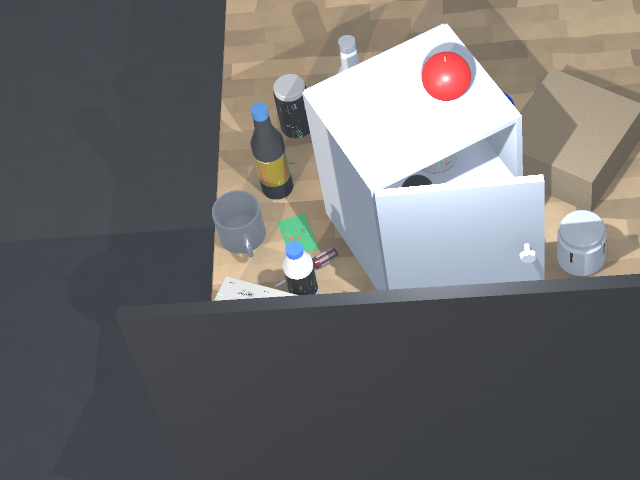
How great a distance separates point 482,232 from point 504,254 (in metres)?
0.078

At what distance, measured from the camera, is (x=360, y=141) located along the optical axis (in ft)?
8.089

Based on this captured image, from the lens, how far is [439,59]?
2.448m

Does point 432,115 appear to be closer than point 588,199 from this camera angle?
Yes

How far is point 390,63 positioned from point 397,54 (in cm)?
2.2

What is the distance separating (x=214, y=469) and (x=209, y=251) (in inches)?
46.98

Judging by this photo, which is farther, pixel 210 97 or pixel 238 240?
pixel 210 97

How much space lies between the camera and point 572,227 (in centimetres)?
262.6

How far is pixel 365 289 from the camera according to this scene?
271.7 cm

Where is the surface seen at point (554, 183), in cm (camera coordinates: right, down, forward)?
(42.3, -10.2, 274.6)

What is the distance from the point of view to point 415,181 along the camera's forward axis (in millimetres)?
2546

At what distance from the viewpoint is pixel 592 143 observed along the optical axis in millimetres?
2723

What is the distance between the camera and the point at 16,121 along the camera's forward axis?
3.868m

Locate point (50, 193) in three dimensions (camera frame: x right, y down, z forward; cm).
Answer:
(-65.8, -11.4, 372.2)

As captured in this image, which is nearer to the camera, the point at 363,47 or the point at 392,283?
the point at 392,283

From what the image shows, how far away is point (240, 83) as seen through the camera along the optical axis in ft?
9.934

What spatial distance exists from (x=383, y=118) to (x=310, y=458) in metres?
0.562
